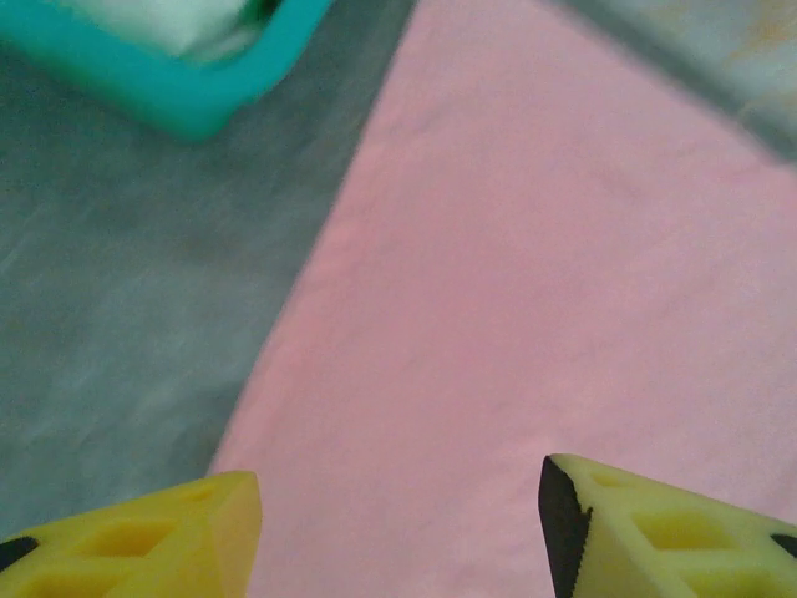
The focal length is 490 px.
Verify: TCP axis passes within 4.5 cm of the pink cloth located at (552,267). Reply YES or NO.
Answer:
NO.
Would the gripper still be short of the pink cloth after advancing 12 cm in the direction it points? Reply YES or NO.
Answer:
YES.
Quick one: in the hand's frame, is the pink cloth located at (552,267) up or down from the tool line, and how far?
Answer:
4.4 cm down.
